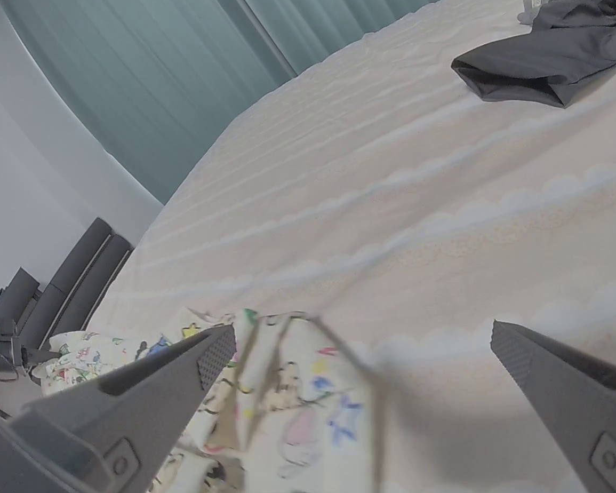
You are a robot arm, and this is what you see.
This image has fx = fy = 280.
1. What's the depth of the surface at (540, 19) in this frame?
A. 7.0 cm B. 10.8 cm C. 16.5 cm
C
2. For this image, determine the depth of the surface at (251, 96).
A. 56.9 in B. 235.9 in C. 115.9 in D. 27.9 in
A
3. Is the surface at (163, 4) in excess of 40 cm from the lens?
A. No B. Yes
B
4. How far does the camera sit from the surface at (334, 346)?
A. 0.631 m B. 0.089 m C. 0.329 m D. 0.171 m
D
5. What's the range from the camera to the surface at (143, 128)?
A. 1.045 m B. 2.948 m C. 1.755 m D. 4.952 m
C
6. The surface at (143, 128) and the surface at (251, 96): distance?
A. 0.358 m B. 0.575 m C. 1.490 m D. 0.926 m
D
